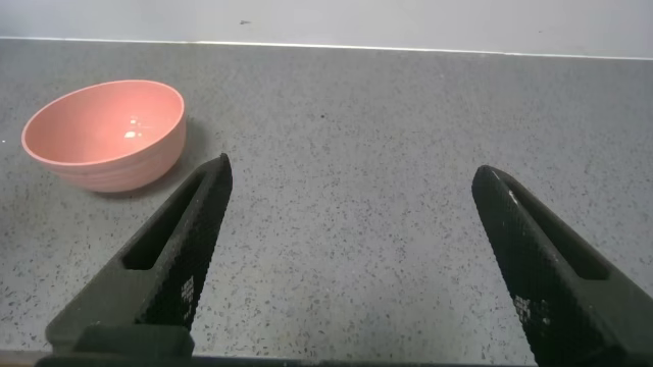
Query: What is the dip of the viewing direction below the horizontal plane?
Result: 45 degrees
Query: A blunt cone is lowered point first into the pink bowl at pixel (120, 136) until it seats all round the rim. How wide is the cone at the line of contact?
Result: 14 centimeters
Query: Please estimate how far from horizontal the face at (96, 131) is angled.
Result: 52 degrees
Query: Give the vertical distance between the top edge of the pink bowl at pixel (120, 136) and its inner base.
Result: 6 centimeters
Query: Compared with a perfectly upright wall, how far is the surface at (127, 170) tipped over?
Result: 18 degrees
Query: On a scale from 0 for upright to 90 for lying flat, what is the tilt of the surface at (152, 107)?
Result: 27 degrees
